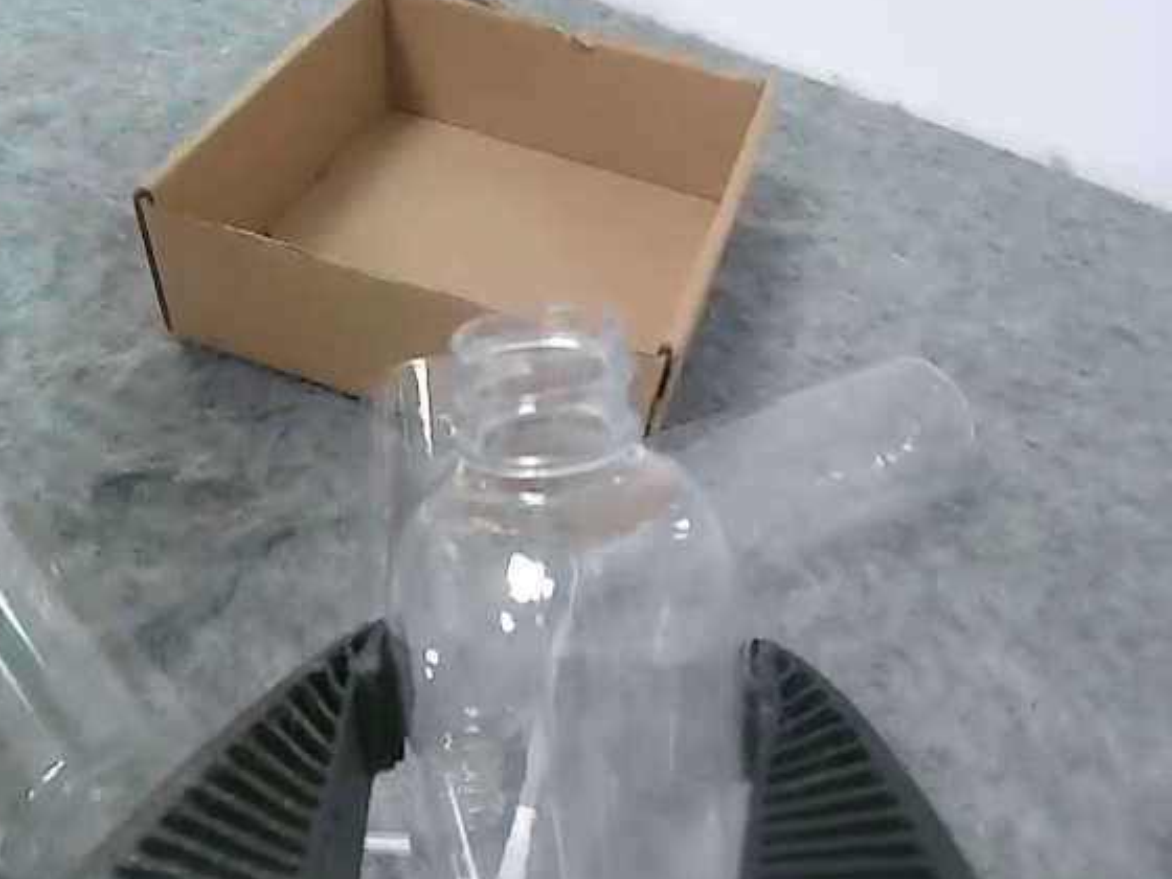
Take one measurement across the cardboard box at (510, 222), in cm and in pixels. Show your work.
True size ≈ 15.2 cm
Edge pixels: (197, 134), (712, 280)
Apparent size = √((712 - 197)² + (280 - 134)²) = 535 px
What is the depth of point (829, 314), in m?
0.32
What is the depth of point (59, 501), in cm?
24.5
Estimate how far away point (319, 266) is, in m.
0.24
